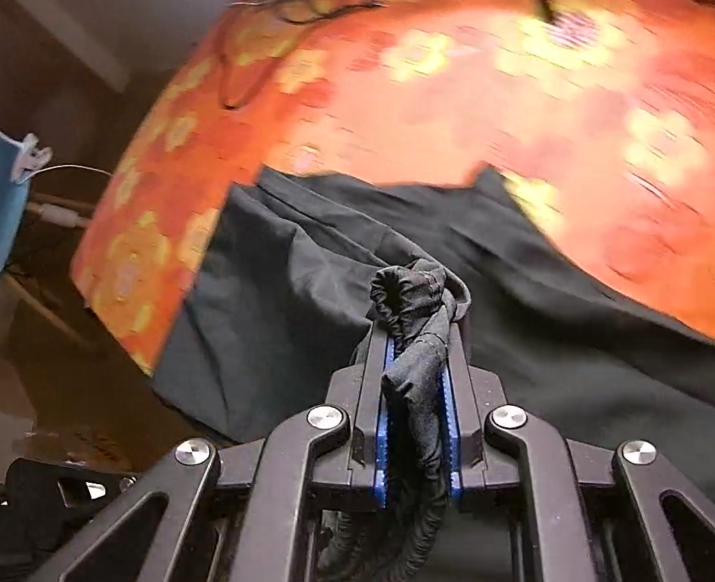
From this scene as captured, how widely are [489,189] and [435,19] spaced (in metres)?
0.243

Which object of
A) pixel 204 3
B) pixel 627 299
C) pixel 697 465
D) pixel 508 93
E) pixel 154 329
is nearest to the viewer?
pixel 697 465

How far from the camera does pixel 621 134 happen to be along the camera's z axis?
0.895 feet

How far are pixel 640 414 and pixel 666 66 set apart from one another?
0.973 feet

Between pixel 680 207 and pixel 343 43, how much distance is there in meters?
0.397

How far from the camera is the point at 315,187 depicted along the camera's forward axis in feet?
1.211

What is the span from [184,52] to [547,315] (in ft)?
4.221

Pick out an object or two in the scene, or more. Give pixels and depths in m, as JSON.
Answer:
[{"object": "orange flowered bed", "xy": [580, 80], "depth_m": 0.298}]

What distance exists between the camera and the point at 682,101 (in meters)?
0.252

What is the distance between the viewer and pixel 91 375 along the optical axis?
3.574 ft

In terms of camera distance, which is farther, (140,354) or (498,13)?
(140,354)

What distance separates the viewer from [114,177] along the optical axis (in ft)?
2.022

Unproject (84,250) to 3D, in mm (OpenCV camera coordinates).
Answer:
(-453, -47, 598)

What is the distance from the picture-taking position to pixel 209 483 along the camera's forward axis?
0.071 metres

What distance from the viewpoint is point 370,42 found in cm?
41.8

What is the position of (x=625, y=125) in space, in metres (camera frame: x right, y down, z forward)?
(0.213, -0.126, 0.272)

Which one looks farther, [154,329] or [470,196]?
[154,329]

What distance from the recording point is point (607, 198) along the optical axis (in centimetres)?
26.8
